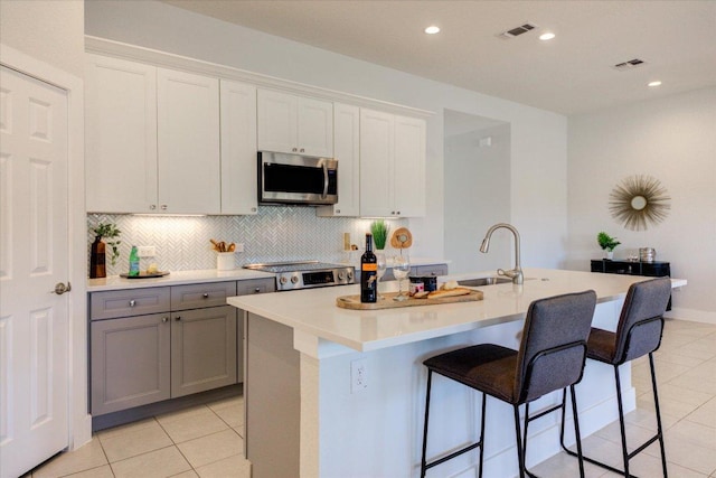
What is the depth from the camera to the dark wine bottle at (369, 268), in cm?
197.8
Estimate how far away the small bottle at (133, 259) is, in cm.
329.8
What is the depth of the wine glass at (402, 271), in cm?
224.4
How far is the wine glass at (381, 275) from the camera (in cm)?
216.6
